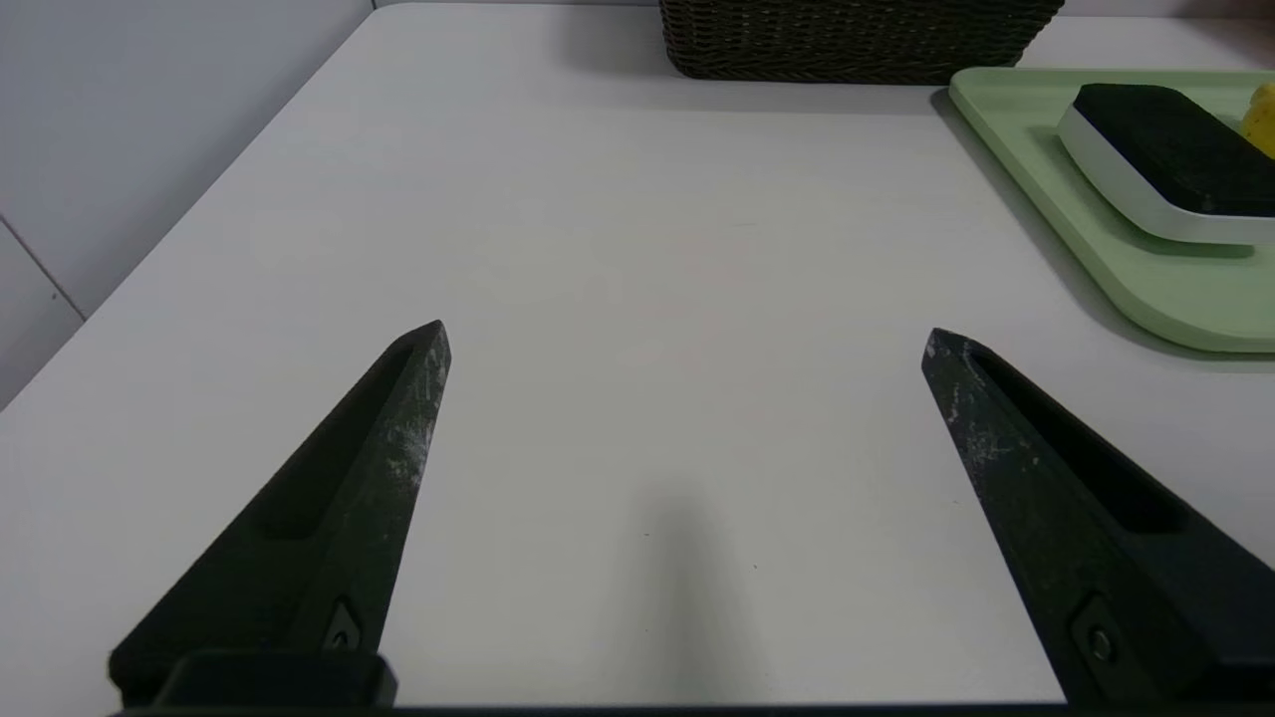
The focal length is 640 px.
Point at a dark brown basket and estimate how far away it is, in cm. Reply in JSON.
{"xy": [785, 41], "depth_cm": 40.9}
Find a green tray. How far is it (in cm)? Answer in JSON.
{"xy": [1192, 290], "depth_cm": 27.6}
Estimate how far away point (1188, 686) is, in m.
0.062
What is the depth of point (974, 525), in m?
0.195
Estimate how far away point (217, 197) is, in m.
0.323
